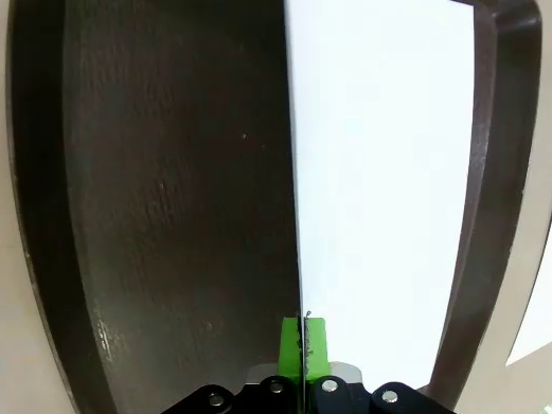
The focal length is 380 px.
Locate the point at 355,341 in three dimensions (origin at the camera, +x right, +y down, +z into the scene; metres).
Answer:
(0.054, 0.091, 0.243)

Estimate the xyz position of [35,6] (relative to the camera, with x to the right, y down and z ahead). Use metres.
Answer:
(-0.108, -0.091, 0.130)

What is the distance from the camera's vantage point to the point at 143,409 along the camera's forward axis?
0.217 meters

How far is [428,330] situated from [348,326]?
0.080 meters

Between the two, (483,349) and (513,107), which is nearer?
(513,107)

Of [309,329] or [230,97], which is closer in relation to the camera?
[309,329]

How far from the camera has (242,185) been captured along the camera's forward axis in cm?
19.2

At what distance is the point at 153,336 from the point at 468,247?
0.224 meters

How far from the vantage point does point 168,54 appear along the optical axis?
0.533 ft

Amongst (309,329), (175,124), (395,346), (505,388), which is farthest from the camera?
(505,388)

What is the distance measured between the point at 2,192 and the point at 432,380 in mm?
347

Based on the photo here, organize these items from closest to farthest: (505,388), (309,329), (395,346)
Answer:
(309,329)
(395,346)
(505,388)

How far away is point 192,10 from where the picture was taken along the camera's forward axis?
0.158 meters

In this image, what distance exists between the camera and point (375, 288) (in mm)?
234

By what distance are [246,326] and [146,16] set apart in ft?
0.579

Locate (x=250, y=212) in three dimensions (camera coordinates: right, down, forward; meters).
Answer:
(-0.013, 0.003, 0.198)

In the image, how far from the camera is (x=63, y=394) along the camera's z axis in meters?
0.196

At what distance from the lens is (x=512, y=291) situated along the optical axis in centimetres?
30.1

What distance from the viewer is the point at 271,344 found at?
22.9 cm

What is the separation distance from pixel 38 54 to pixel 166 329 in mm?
160

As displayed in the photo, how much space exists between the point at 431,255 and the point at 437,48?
0.446 ft

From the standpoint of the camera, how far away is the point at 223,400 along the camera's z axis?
0.310 feet
